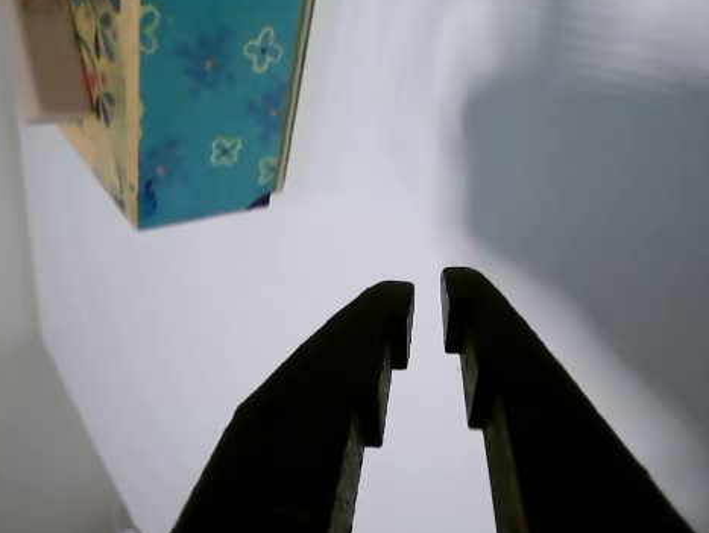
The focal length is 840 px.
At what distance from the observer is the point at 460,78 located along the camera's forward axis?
0.175 m

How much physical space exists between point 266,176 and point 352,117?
42 millimetres

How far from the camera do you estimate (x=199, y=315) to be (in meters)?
0.305

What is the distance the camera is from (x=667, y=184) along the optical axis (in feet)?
0.461

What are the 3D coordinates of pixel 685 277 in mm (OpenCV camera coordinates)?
(59, 2, 141)

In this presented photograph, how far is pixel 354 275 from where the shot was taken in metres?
0.224

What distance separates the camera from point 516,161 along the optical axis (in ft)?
0.553

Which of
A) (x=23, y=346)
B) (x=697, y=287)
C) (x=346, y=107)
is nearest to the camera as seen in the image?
(x=697, y=287)

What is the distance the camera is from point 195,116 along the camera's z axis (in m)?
0.204

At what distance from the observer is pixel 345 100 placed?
0.687 ft

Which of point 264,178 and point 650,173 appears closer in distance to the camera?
point 650,173

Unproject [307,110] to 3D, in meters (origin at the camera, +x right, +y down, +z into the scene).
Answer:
(-0.013, -0.042, 0.224)

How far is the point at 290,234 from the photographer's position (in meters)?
0.246

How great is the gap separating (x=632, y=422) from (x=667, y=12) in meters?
0.081

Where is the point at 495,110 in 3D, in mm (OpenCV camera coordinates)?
(29, -32, 169)

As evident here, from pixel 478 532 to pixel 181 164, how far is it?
0.399 ft

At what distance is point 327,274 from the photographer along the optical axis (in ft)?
0.772

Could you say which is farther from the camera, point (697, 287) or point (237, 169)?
point (237, 169)

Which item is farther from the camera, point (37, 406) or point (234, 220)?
point (37, 406)

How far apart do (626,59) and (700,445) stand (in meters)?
0.074

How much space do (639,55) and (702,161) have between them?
0.022 metres

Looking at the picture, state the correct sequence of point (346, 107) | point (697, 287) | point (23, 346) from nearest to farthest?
point (697, 287)
point (346, 107)
point (23, 346)
